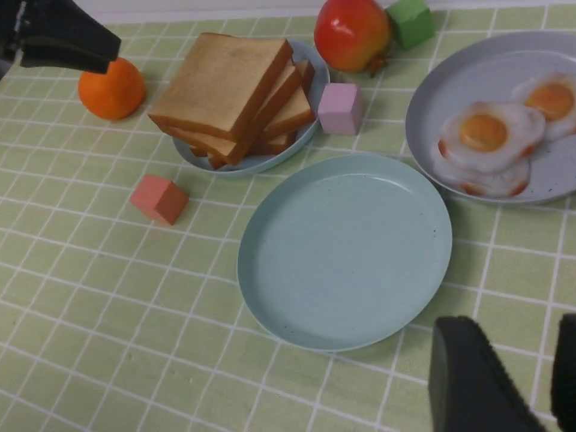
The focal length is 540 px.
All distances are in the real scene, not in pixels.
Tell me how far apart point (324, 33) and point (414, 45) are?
0.345 ft

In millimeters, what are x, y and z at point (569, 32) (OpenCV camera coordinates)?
(265, -174, 515)

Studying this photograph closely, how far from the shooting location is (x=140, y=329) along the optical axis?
1.707ft

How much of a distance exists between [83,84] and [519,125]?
0.493 metres

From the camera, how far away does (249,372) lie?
1.485 feet

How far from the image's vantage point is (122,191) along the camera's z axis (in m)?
0.643

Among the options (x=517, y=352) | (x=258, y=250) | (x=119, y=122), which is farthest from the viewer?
(x=119, y=122)

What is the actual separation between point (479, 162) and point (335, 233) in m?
0.136

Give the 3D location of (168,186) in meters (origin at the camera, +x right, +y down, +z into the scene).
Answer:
(-0.122, -0.030, 0.556)

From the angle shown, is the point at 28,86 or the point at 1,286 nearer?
the point at 1,286

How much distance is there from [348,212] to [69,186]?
381mm

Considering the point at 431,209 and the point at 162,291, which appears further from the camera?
the point at 162,291

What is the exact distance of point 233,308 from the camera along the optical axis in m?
0.491

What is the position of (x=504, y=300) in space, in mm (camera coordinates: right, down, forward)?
(162, 64, 406)

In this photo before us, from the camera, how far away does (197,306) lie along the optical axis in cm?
50.9

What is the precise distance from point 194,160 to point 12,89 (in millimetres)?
449

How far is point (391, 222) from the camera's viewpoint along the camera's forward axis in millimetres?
475

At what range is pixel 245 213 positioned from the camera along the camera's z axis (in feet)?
1.788

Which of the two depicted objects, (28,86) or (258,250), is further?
(28,86)

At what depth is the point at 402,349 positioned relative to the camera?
1.359ft

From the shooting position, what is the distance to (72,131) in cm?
74.8

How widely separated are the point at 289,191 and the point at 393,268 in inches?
5.25

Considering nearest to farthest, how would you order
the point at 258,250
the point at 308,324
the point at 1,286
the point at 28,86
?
the point at 308,324 < the point at 258,250 < the point at 1,286 < the point at 28,86
